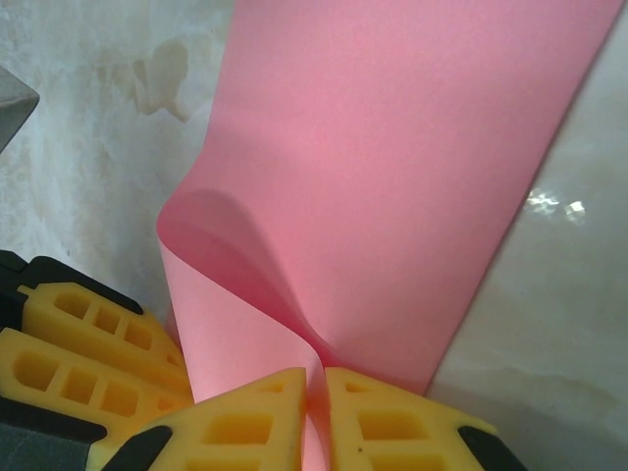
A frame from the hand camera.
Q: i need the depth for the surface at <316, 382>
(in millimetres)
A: Approx. 96 mm.
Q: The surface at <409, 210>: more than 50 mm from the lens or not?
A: Yes.
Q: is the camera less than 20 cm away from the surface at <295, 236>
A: Yes.
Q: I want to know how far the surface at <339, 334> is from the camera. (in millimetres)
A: Approx. 95 mm.
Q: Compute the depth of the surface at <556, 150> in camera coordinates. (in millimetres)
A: Approx. 64 mm.
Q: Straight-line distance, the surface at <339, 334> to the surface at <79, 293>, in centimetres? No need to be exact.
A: Approx. 9 cm.
